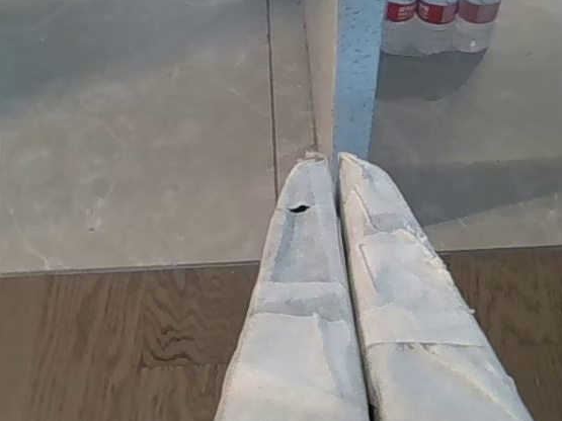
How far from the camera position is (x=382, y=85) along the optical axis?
1029 mm

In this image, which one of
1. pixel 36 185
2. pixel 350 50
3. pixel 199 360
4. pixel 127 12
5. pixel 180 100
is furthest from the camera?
pixel 127 12

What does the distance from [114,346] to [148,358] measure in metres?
0.04

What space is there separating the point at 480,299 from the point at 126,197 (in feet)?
1.62

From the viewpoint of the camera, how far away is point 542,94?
100.9cm

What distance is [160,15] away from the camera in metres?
1.16

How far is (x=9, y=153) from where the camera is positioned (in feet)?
3.18

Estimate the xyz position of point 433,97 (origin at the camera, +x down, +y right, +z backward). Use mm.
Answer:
(-173, 235, -1014)

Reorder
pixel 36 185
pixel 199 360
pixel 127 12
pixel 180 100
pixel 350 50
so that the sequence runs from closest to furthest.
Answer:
pixel 350 50 < pixel 199 360 < pixel 36 185 < pixel 180 100 < pixel 127 12

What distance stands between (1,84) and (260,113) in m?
0.43

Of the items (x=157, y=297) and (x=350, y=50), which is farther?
(x=157, y=297)

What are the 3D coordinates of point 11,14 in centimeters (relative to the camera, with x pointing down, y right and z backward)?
(-35.1, -48.5, -116.8)

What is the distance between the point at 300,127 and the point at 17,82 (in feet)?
1.54

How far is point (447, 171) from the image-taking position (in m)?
0.93

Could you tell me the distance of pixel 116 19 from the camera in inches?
45.38

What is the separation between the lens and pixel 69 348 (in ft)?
2.56

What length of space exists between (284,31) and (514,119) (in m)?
0.41

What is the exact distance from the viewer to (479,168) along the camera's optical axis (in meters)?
0.93

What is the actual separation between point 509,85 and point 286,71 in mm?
353

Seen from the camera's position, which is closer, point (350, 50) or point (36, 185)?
point (350, 50)

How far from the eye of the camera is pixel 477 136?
96.5 centimetres

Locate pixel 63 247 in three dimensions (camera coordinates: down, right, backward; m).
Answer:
(0.050, -0.290, -0.866)

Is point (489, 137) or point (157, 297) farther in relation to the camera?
point (489, 137)
